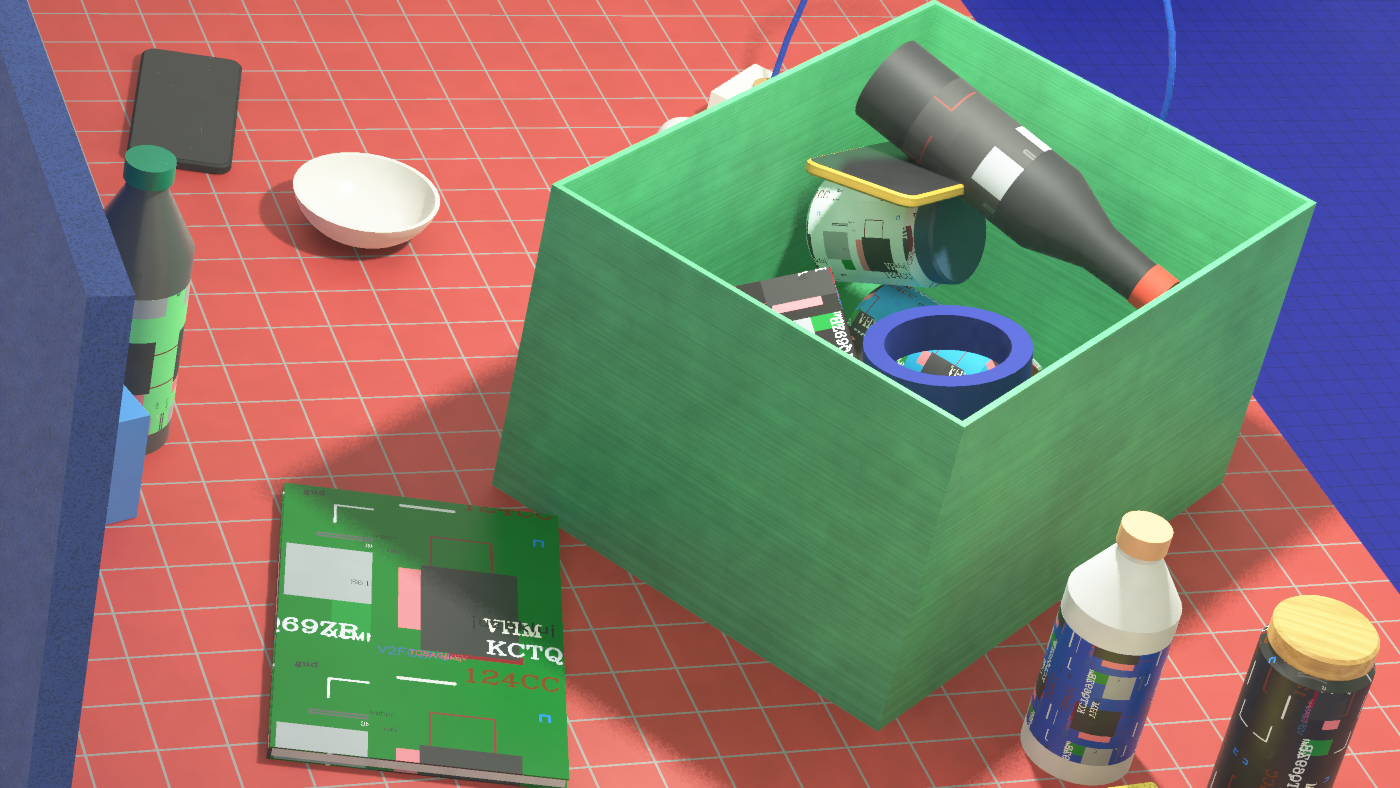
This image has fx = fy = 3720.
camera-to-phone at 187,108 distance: 2.58 meters
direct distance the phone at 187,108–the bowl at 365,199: 0.15 meters
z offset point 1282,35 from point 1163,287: 2.73 meters
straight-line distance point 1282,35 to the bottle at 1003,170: 2.80 meters
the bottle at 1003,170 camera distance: 2.33 meters
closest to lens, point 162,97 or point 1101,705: Point 1101,705
